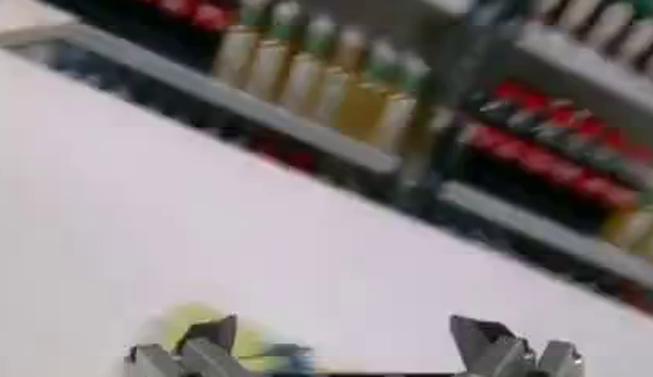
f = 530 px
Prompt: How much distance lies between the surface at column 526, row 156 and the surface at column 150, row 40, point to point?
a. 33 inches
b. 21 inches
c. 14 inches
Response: a. 33 inches

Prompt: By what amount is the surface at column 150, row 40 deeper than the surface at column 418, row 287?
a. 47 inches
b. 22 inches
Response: b. 22 inches

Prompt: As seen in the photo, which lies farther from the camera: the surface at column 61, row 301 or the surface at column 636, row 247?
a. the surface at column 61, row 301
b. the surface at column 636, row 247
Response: b. the surface at column 636, row 247

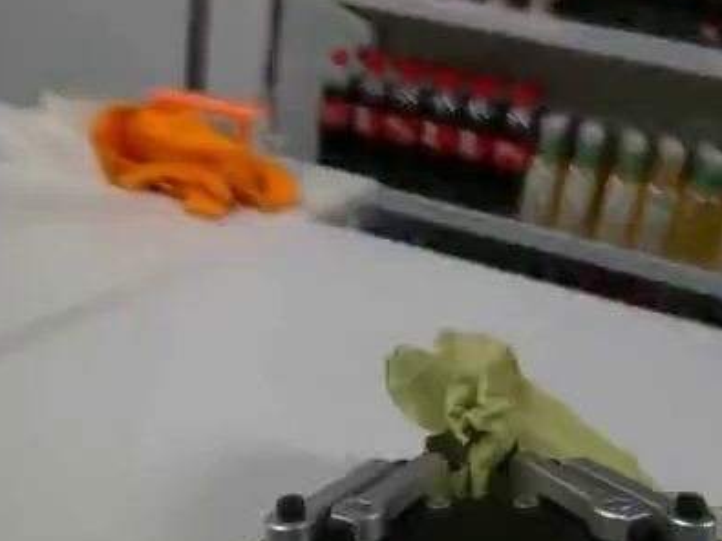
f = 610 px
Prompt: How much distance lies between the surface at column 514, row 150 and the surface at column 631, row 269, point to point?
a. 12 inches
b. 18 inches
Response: a. 12 inches

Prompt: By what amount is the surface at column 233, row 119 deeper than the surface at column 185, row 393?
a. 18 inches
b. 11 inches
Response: a. 18 inches

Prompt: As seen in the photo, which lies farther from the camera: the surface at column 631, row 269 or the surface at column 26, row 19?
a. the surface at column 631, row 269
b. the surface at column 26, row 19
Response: b. the surface at column 26, row 19

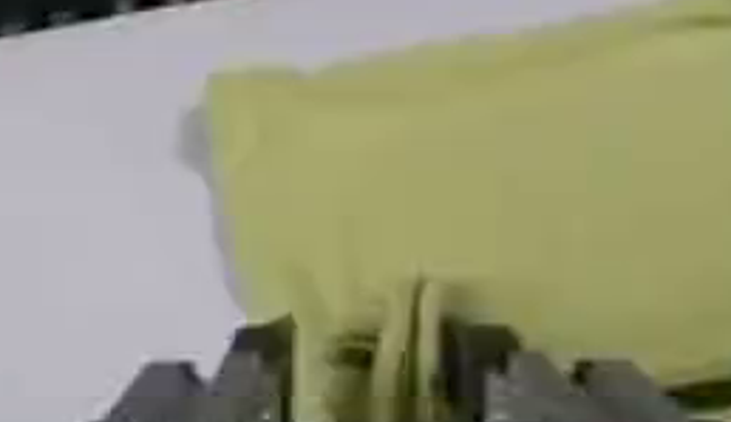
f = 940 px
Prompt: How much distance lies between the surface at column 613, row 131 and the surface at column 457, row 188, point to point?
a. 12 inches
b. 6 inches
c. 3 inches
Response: c. 3 inches

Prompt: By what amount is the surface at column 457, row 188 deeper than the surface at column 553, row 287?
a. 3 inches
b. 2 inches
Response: b. 2 inches

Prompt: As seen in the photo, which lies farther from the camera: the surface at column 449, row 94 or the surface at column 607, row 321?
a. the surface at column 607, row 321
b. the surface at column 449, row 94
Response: b. the surface at column 449, row 94

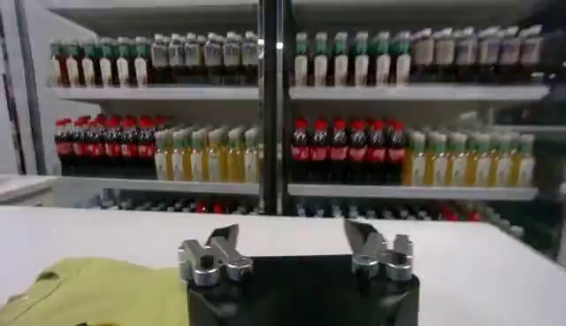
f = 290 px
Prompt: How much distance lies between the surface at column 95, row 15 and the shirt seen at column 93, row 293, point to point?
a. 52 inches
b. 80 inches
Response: a. 52 inches

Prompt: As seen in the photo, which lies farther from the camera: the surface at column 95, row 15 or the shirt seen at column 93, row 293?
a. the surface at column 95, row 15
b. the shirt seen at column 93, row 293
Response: a. the surface at column 95, row 15

